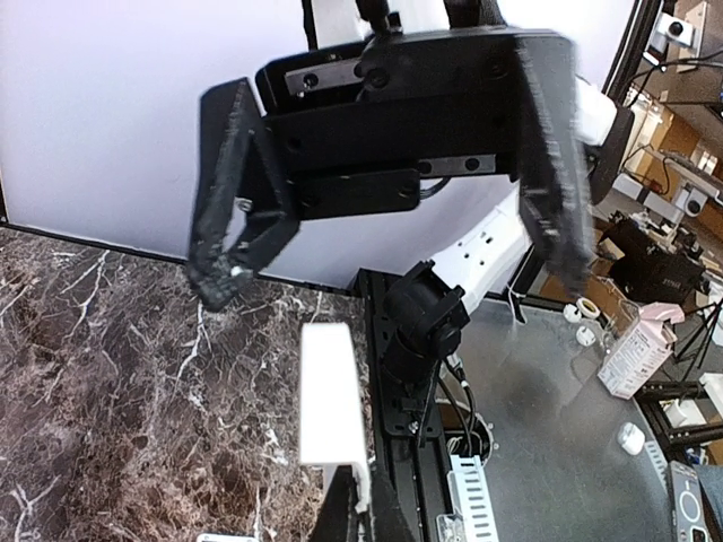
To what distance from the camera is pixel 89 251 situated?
506 mm

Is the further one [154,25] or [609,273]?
[609,273]

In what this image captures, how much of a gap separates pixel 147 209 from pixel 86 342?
267 millimetres

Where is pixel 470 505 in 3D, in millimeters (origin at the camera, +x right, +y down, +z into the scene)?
(125, 246, 346)

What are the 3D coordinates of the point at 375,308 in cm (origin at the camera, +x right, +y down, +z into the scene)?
(3.5, 5.4, 57.3)

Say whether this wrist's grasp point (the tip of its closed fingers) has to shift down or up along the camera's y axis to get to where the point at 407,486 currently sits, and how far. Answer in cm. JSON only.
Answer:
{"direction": "down", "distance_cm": 16.6}

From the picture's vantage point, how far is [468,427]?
0.431m

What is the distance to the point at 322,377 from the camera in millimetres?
72

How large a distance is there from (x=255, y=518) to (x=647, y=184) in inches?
29.47

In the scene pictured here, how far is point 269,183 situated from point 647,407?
0.744m

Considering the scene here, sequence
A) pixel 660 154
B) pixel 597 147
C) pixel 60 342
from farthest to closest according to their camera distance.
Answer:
pixel 660 154
pixel 60 342
pixel 597 147

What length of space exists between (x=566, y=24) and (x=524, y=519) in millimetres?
638

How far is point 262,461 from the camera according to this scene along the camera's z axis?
34.3 cm

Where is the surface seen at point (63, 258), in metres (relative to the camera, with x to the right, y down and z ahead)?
(-0.437, -0.022, 0.475)

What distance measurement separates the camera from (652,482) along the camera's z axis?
397mm

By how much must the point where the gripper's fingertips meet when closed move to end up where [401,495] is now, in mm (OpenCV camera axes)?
(47, 171, 253)

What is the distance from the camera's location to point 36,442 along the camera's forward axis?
0.878ft

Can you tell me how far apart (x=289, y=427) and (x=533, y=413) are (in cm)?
33.1

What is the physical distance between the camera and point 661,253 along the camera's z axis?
7.490 feet

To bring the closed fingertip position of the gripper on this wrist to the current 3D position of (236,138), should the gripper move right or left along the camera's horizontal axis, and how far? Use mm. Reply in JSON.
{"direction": "left", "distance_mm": 39}

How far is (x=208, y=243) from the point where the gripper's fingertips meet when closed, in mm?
74

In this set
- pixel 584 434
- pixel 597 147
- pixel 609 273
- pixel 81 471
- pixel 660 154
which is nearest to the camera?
pixel 81 471

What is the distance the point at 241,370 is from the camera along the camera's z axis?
1.396 ft

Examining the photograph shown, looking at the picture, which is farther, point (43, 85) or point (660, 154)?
point (660, 154)

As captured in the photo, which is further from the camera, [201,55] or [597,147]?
[201,55]

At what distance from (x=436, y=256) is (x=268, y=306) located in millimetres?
243

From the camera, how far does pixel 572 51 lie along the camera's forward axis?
0.300 feet
